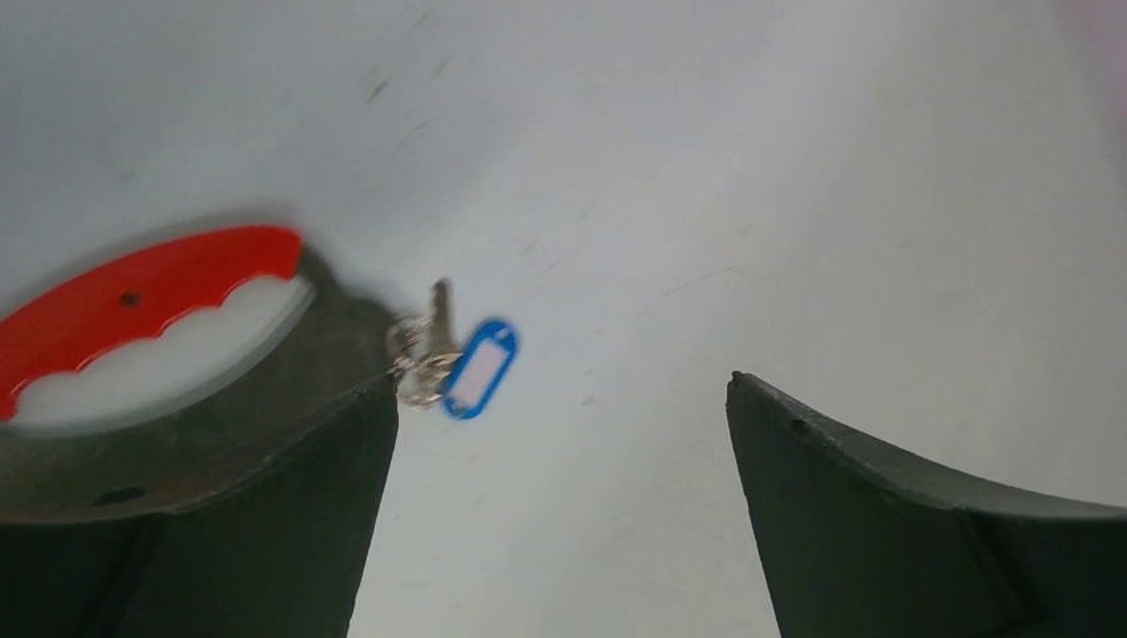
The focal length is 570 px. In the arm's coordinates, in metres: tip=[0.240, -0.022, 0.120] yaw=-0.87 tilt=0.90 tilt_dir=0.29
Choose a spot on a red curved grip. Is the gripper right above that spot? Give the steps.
Red curved grip: pixel (118, 305)
Spot straight below the gripper: (444, 347)
Offset right in the image: about -0.115 m
Offset up in the image: about 0.021 m
Image right, in the arm's axes = (cos(yaw), sin(yaw)) = (cos(-0.87), sin(-0.87)) = (0.645, -0.764)
Image up, in the arm's axes = (-sin(yaw), cos(yaw)) = (0.764, 0.645)
Move = offset right * image right + offset up * image up = -0.115 * (0.645, -0.764) + 0.021 * (0.764, 0.645) = (-0.058, 0.101) m
Target = tip + move = (0.240, -0.022) + (-0.058, 0.101) = (0.182, 0.079) m
Distance to move = sqrt((-0.058)^2 + 0.101^2) = 0.116 m
Lined up (within 0.02 m)? 0.116 >= 0.02, so no
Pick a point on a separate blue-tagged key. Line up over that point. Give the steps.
Separate blue-tagged key: pixel (483, 364)
Spot straight below the gripper: (444, 347)
Offset right in the image: about 0.017 m
Offset up in the image: about -0.009 m
Image right, in the arm's axes = (cos(yaw), sin(yaw)) = (cos(-0.87), sin(-0.87)) = (0.645, -0.764)
Image up, in the arm's axes = (-sin(yaw), cos(yaw)) = (0.764, 0.645)
Move = offset right * image right + offset up * image up = 0.017 * (0.645, -0.764) + (-0.009) * (0.764, 0.645) = (0.004, -0.019) m
Target = tip + move = (0.240, -0.022) + (0.004, -0.019) = (0.244, -0.041) m
Distance to move = sqrt(0.004^2 + (-0.019)^2) = 0.019 m
Lined up already (within 0.02 m)? 0.019 < 0.02, so yes
